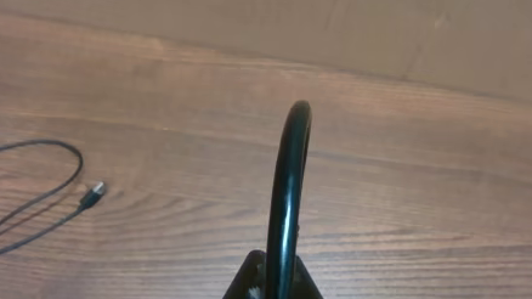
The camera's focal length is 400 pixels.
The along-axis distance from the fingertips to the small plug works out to 27 cm.
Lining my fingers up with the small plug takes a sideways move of 20 cm left.
